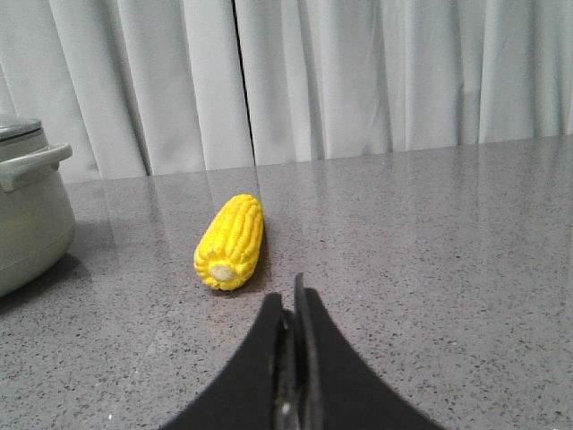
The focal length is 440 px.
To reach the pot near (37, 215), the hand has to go left.
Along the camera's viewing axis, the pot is 39.7 cm out.
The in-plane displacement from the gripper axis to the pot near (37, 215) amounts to 22.5 cm left and 7.7 cm down.
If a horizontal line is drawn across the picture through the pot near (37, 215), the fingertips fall below it.
